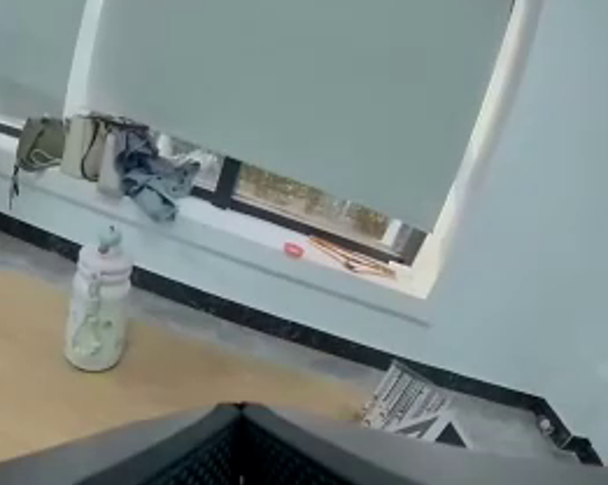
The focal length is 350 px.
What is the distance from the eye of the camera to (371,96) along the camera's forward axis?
1374 millimetres

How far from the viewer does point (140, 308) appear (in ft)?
4.273

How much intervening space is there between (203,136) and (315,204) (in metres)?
0.623

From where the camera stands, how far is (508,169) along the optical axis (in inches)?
51.38

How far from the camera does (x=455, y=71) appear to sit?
1345mm

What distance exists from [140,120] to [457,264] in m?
1.485

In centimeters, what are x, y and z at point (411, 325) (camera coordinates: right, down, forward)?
(46.6, 35.5, 150.7)

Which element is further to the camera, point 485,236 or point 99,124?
point 485,236

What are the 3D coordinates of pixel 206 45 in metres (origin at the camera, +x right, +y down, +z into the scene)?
(-0.383, -0.823, 1.294)

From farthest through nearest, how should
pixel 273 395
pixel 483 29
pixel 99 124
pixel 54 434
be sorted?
pixel 483 29
pixel 99 124
pixel 273 395
pixel 54 434

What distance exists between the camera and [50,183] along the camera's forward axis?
1.222 metres

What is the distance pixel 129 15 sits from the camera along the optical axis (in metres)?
1.234

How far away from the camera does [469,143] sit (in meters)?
1.437

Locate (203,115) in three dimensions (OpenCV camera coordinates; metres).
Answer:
(-0.414, -0.543, 1.389)

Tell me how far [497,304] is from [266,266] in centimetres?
102.0

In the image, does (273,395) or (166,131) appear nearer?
(273,395)

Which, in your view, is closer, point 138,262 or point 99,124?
point 99,124

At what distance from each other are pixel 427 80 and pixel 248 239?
974 millimetres

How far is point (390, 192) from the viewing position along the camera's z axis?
4.917 ft

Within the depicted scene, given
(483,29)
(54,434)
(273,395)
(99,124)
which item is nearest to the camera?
(54,434)

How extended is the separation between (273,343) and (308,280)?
1.048 feet

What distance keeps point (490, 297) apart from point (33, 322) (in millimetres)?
1608

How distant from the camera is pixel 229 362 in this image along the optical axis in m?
0.551
